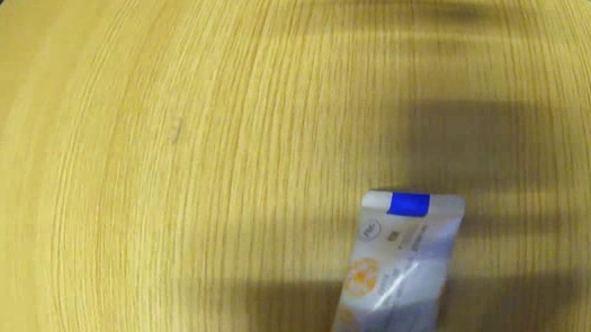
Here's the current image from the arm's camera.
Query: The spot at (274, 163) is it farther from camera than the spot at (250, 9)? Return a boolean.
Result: false
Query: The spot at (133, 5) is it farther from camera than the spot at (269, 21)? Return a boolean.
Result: true
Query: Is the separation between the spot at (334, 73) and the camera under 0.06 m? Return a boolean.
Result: false
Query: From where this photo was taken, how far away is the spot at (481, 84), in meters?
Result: about 0.135 m
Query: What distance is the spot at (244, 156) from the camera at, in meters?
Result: about 0.146 m
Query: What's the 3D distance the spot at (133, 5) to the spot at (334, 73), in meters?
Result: about 0.156 m
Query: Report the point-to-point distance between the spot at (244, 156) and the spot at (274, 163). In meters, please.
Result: about 0.013 m
